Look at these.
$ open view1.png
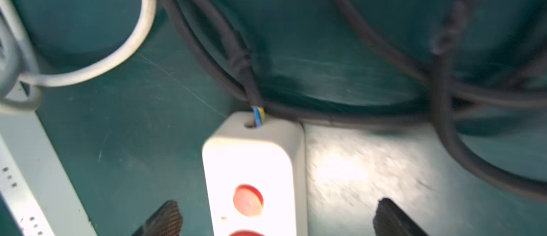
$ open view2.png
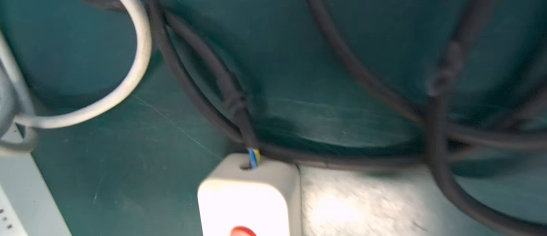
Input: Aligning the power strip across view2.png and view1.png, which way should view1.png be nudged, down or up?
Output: down
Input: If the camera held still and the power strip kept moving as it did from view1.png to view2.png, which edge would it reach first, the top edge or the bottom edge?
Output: the bottom edge
